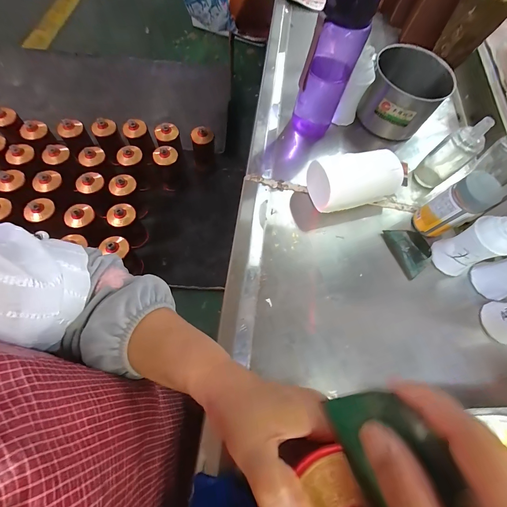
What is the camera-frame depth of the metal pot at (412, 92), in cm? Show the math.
Edge pixels: (424, 48), (388, 140)
True size across the line of sight: about 18.2 cm
Apparent size = sqrt((424 - 388)^2 + (140 - 48)^2) = 99 px
Focal length: about 270 px
Depth = focal length * true size / apparent size = 270 * 18.2 / 99 = 49.6 cm
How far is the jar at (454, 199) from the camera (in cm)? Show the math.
Edge pixels: (419, 232), (496, 179)
True size across the line of sight: about 13.6 cm
Apparent size = sqrt((496 - 419)^2 + (232 - 179)^2) = 93 px
Depth = focal length * true size / apparent size = 270 * 13.6 / 93 = 39.5 cm
